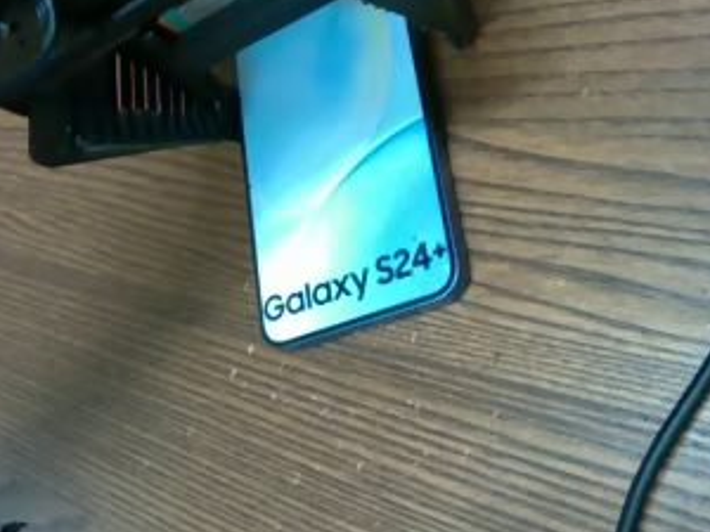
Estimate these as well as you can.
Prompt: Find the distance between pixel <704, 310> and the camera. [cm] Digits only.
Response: 19.0

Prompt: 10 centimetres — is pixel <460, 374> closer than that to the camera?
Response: No

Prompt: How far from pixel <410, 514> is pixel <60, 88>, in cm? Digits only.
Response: 16.2

